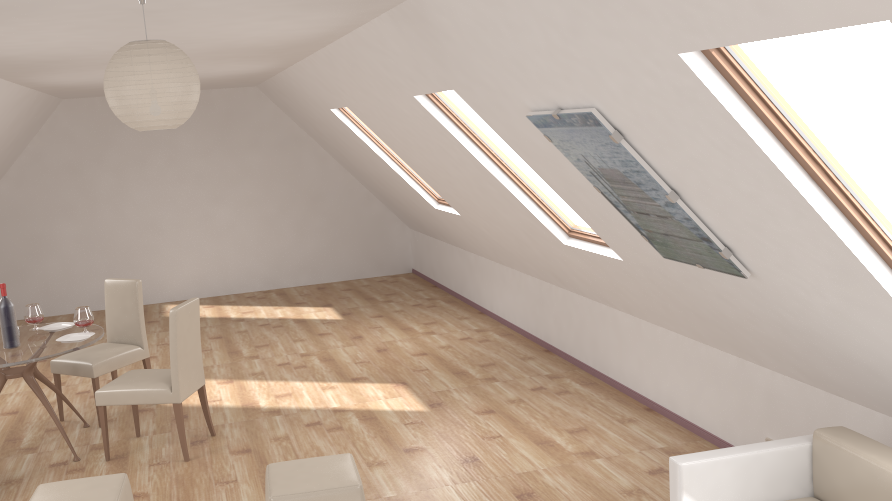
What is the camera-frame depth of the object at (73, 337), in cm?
599.1
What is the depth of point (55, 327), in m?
6.38
